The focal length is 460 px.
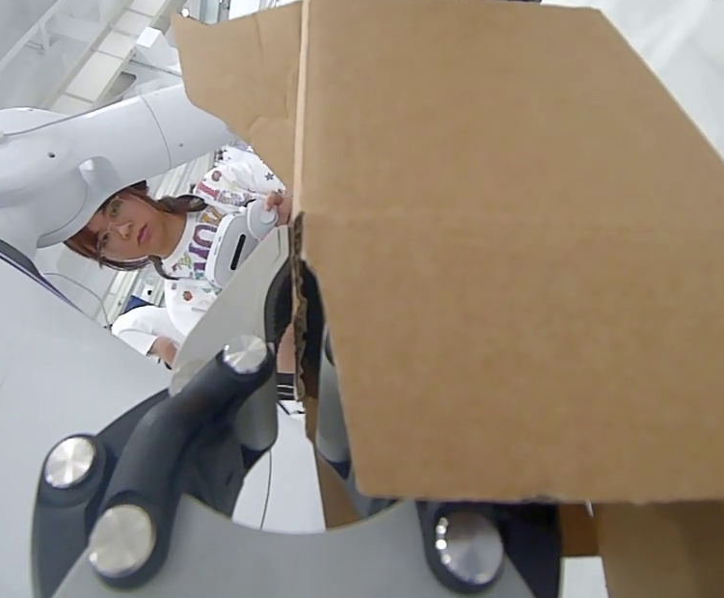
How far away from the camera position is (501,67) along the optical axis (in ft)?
0.327

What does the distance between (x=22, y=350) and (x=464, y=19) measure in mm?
372

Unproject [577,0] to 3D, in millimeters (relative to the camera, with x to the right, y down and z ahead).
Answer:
(203, -274, 396)

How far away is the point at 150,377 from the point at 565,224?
0.422m

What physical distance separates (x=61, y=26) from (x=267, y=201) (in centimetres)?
557.1

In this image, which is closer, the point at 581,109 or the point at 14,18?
the point at 581,109

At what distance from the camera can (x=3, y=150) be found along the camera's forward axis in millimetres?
381

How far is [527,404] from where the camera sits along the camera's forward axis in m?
0.064

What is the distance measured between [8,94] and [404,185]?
5821 mm

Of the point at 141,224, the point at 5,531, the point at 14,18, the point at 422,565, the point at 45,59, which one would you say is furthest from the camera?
the point at 45,59

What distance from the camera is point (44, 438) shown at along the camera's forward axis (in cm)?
32.6

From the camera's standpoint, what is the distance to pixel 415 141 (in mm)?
83

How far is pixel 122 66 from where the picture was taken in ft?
15.837

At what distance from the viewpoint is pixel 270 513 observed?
402 mm

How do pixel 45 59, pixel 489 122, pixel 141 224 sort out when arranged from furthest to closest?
pixel 45 59
pixel 141 224
pixel 489 122

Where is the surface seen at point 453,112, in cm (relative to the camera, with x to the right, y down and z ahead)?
(1.8, -3.7, 8.9)

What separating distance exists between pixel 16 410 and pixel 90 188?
0.794ft

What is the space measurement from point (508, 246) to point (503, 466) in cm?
3.1

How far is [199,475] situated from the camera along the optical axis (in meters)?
0.073

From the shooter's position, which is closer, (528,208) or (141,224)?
(528,208)

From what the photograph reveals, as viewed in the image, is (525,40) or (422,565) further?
(525,40)

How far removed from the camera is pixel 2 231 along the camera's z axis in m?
0.384

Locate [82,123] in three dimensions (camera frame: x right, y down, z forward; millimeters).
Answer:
(-278, -170, 405)
